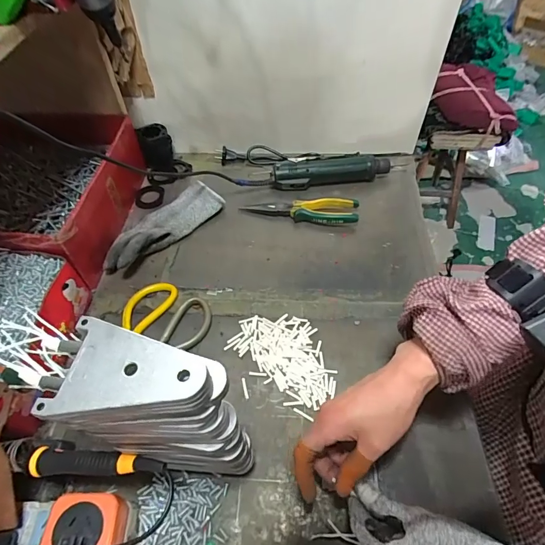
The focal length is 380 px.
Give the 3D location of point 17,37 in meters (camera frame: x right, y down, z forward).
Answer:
(-0.276, -0.254, 0.410)

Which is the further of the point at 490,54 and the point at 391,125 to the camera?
the point at 490,54

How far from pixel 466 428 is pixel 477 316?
170mm

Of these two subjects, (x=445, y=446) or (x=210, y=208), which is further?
(x=210, y=208)

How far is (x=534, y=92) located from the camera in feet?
6.632

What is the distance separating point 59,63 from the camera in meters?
0.598

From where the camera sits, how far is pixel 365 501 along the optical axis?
340 mm

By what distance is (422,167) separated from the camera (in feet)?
5.620

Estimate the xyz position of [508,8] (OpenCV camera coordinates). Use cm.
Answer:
(135.0, -151.2, 217.0)

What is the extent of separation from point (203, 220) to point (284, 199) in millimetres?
143

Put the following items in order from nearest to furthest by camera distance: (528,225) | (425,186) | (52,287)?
(52,287) → (528,225) → (425,186)

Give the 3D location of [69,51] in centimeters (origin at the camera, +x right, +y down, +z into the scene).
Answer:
(-31.2, -34.1, 58.4)

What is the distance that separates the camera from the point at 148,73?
2.153ft

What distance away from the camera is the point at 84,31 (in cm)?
56.0

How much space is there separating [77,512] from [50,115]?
62.0cm

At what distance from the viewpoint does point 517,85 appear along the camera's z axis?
1.962 meters

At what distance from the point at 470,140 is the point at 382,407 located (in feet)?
3.997

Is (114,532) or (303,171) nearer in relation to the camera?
(114,532)

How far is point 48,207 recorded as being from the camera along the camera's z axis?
0.619 metres

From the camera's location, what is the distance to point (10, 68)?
0.596 m

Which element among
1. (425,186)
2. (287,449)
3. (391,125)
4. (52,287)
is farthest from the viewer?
(425,186)

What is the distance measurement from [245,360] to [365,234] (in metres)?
0.288

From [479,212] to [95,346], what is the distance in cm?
172.9
